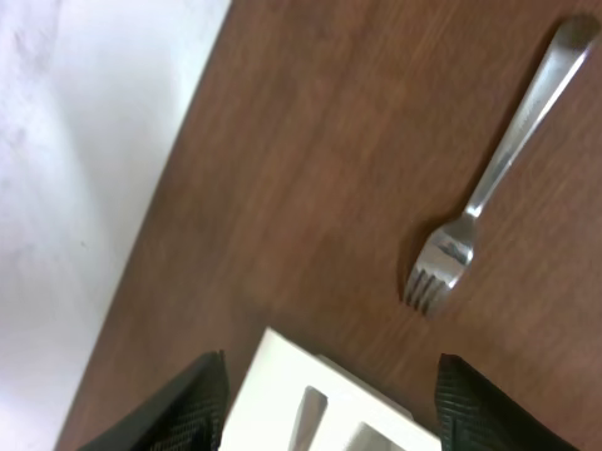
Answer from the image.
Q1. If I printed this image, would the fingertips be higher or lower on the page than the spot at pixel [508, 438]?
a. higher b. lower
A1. a. higher

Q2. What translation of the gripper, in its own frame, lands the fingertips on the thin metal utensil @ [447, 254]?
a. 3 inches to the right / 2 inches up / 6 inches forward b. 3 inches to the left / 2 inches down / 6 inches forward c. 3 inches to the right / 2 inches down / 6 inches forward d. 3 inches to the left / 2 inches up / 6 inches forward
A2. c. 3 inches to the right / 2 inches down / 6 inches forward

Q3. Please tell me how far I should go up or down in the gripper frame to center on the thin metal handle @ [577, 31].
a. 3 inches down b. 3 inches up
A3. b. 3 inches up

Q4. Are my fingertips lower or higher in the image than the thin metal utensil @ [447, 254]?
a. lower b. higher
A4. a. lower

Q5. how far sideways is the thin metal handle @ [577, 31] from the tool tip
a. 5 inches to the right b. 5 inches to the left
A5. a. 5 inches to the right

